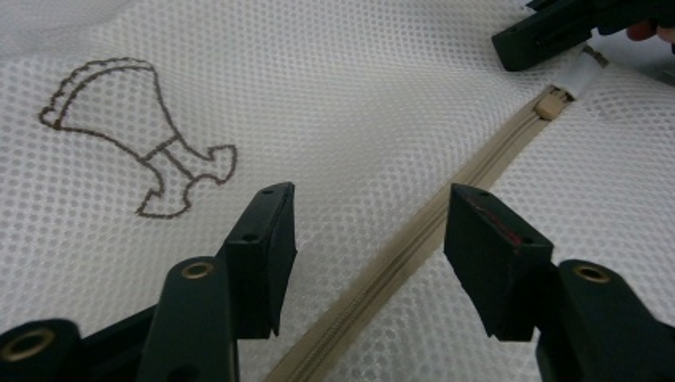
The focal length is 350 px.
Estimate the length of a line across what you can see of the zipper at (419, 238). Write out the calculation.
True span ≈ 1.3 cm
Edge pixels: (406, 227), (434, 251)
Span in the image = sqrt((434 - 406)^2 + (251 - 227)^2) = 37 px
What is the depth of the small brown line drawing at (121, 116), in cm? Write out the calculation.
True span ≈ 6.8 cm
Edge pixels: (73, 71), (193, 185)
Span in the image = sqrt((193 - 73)^2 + (185 - 71)^2) = 166 px
Distance = focal length * true span / span in the image = 350 * 6.8 / 166 = 14.3 cm
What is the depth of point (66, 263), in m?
0.110
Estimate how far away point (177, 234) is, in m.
0.132
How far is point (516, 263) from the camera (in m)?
0.069
